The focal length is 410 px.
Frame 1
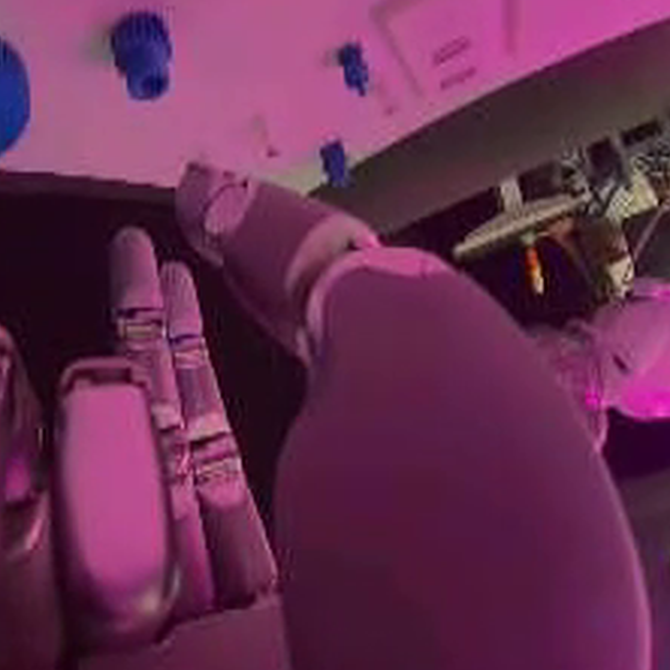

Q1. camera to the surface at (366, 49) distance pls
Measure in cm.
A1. 19.8

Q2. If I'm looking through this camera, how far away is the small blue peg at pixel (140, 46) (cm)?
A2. 11.6

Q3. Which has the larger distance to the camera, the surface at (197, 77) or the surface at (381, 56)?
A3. surface at (381, 56)

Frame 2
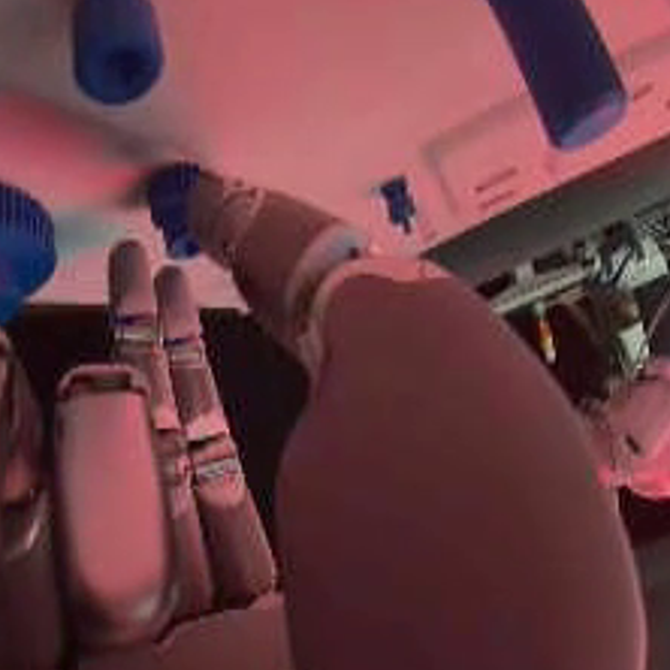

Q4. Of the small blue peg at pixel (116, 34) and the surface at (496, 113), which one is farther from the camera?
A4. surface at (496, 113)

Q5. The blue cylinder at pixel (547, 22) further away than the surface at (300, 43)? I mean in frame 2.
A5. no

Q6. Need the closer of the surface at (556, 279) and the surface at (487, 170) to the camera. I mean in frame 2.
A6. surface at (487, 170)

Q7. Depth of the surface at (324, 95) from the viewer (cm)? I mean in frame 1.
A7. 22.7

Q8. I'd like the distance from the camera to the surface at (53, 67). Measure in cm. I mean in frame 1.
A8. 11.4

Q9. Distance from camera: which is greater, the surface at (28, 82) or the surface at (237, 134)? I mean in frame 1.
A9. surface at (237, 134)

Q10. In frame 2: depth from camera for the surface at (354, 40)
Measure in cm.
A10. 9.0

